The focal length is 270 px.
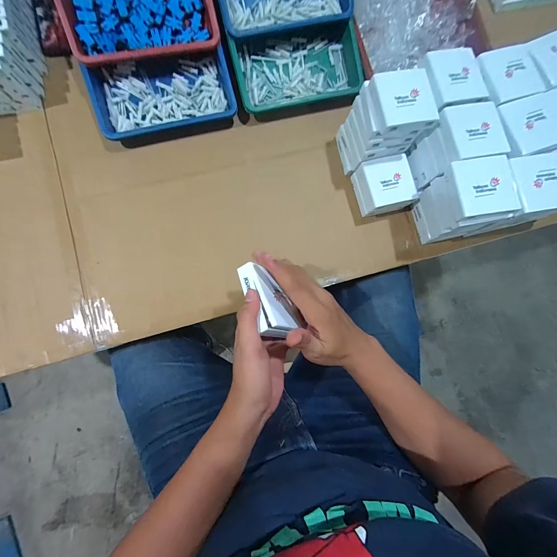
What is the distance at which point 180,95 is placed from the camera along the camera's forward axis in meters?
0.502

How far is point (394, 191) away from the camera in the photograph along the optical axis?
468 millimetres

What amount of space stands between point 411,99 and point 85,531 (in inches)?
66.10

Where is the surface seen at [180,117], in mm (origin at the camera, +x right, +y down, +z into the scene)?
(-182, -298, 505)

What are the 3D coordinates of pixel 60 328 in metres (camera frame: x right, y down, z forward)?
(-0.362, 0.082, 0.450)

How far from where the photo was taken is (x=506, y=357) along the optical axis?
49.42 inches

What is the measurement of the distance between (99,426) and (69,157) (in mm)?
1054

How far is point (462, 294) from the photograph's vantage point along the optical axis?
131.6cm

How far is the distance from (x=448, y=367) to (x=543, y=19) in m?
1.231

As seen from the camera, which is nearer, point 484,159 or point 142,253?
point 484,159

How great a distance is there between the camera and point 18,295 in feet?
1.477

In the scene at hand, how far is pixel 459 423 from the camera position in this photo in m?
0.359

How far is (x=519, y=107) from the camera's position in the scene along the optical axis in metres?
0.410

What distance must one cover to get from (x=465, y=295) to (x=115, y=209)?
147.4cm

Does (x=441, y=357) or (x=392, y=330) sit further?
(x=441, y=357)

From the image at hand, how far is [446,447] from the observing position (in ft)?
1.138

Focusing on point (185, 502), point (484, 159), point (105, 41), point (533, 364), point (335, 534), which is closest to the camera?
point (335, 534)

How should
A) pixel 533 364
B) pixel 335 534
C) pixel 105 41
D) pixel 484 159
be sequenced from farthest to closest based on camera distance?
pixel 533 364, pixel 105 41, pixel 484 159, pixel 335 534

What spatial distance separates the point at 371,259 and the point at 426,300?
74.7 centimetres

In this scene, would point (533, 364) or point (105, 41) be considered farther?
point (533, 364)

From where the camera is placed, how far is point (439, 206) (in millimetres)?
447

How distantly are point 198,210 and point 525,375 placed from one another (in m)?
1.588

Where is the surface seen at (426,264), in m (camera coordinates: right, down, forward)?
(0.682, -0.066, 1.257)
